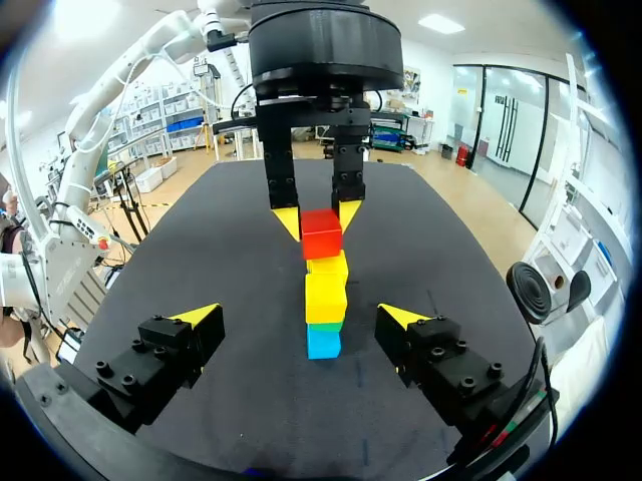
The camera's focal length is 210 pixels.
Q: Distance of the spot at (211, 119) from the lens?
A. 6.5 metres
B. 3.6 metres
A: B. 3.6 metres
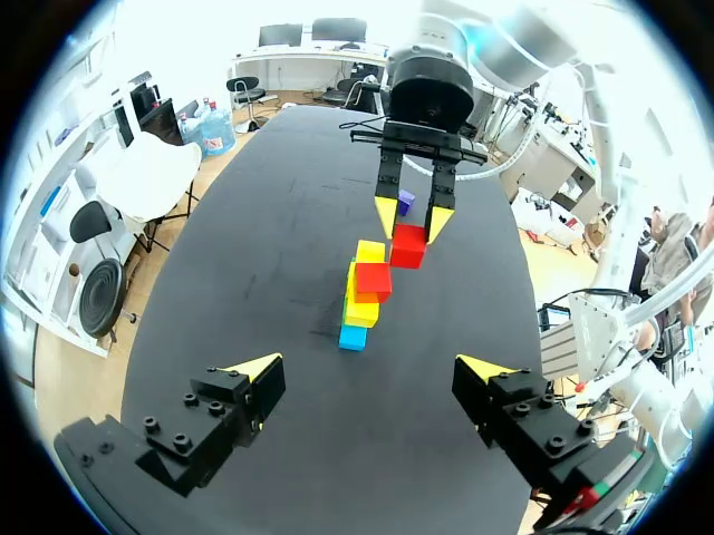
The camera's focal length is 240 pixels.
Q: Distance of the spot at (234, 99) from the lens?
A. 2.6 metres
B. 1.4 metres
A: B. 1.4 metres
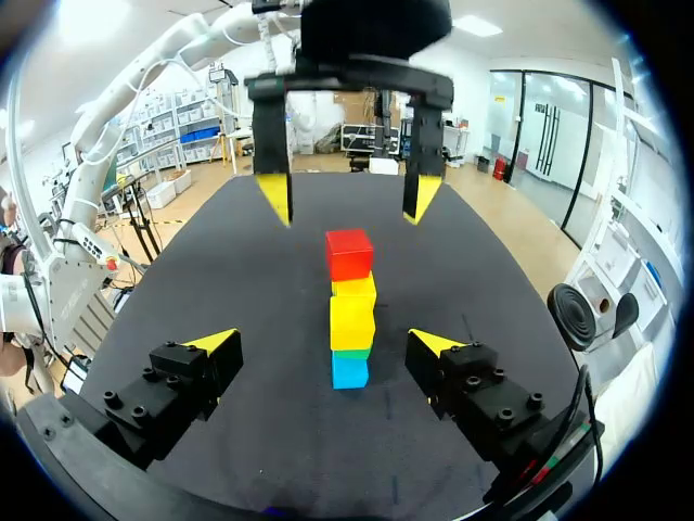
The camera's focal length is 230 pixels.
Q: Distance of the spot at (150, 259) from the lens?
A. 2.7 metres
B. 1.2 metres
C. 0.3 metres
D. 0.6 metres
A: B. 1.2 metres
